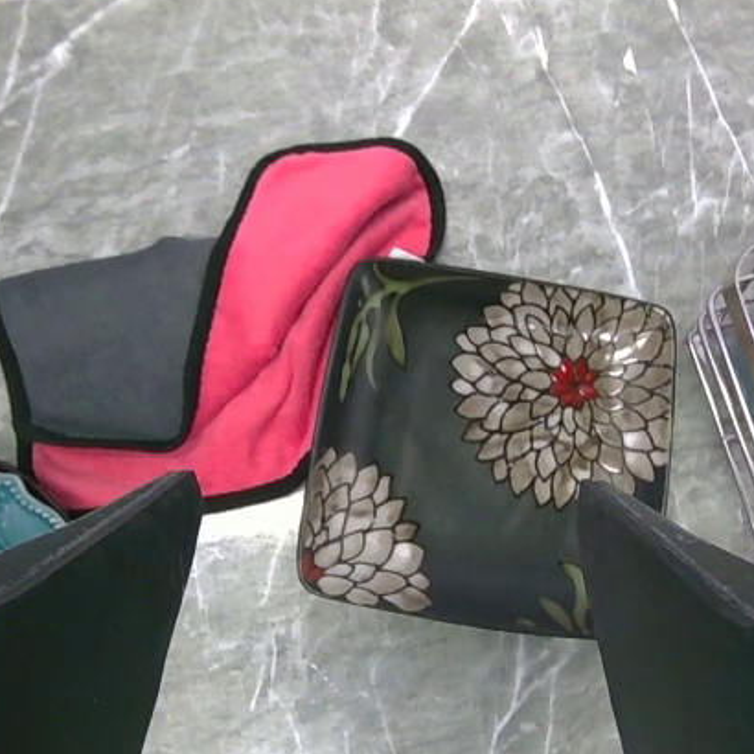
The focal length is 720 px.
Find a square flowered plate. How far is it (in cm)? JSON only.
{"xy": [484, 392], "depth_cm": 41.6}
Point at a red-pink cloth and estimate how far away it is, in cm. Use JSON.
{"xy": [330, 208], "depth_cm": 41.2}
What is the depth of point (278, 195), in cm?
42.4
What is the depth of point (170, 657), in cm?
38.7
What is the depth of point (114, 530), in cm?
11.0
